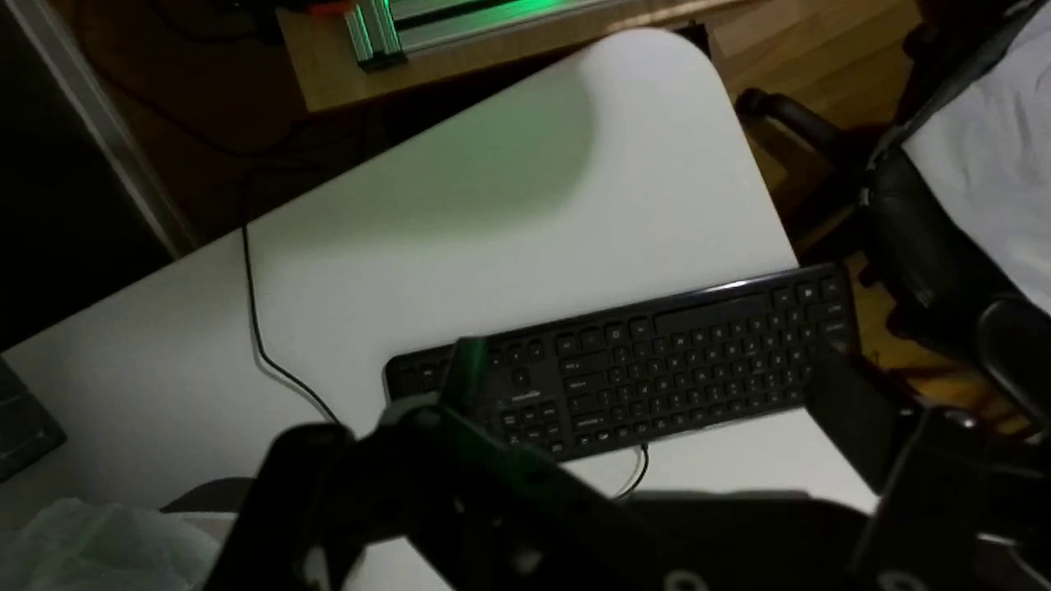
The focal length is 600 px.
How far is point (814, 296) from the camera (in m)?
0.57
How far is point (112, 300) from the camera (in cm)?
54.3
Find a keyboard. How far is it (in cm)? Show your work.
Pixel: (621, 376)
Edges: (648, 301), (677, 433)
Size in the image = √((677 - 648)² + (433 - 301)²) = 135 px
Real size ≈ 13.2 cm
Distance = focal length × real size / size in the image = 600 × 13.2 / 135 = 58.7 cm
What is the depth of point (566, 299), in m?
0.57
